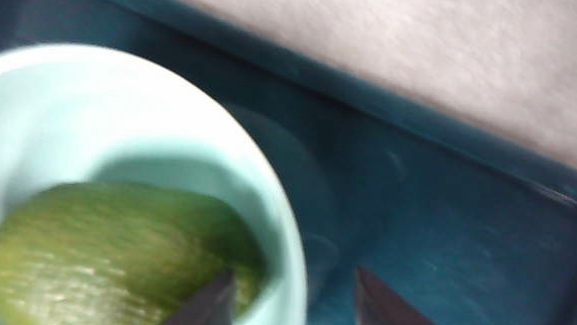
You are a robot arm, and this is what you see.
If the avocado were pushed directly toward the centre of the photo, which way would it move in the image, left or right?
Answer:
right
If the camera image were accidentally flipped horizontally twice, which side of the gripper would the avocado be on, right or left?
Answer:
left
Because of the tray at x=446, y=226, which side of the frame is the safe lane, left or right?
Answer:
left
